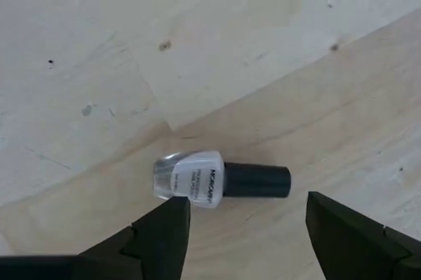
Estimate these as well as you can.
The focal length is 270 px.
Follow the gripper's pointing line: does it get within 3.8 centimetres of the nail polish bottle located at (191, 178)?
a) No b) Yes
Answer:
b) Yes
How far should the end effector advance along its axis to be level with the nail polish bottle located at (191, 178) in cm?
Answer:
1.3 centimetres
